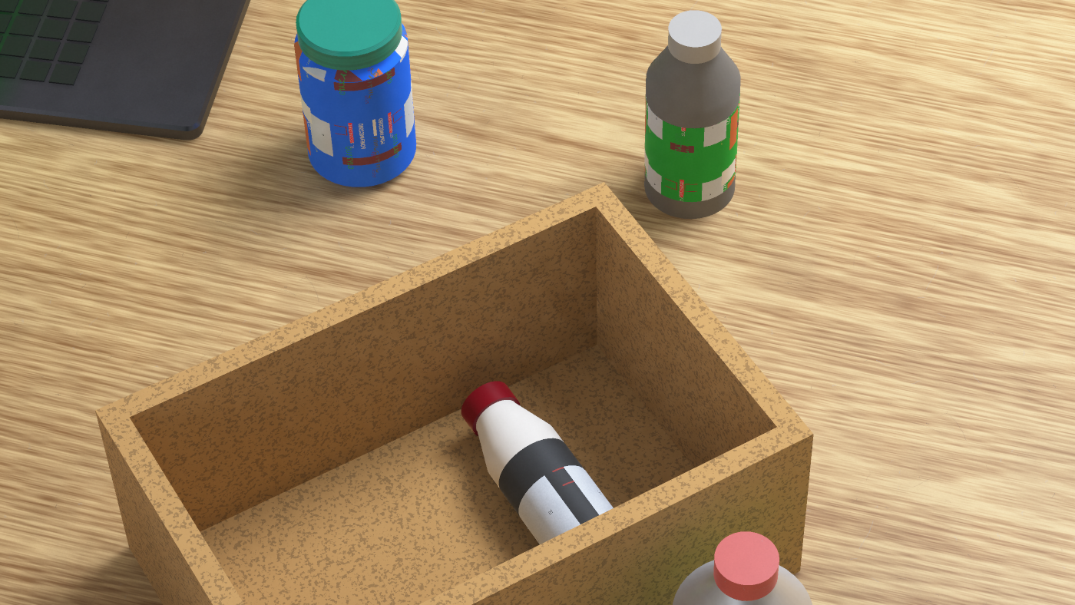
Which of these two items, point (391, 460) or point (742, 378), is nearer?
point (742, 378)

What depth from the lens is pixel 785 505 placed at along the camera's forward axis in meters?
1.32

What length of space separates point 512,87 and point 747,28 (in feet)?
0.52

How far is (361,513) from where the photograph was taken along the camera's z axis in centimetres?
140.5

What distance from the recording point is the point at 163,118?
158.9 centimetres

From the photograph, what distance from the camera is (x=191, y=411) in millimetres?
1326

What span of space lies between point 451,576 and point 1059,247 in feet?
1.38

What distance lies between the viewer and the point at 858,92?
1607 mm

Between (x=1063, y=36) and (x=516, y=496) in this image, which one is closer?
(x=516, y=496)

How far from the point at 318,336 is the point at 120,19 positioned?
1.299ft

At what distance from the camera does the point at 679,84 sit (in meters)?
1.47

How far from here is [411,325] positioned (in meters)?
1.37

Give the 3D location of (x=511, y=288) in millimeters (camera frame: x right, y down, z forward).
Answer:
(-14, -8, 1398)

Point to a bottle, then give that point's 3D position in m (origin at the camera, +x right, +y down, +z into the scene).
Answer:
[692,120], at (0.088, -0.104, 1.478)

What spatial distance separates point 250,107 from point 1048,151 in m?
0.49

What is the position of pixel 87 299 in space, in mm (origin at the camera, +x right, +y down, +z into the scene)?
(-263, -2, 1512)

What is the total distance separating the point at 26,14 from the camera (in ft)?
5.42

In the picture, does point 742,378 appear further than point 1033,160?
No
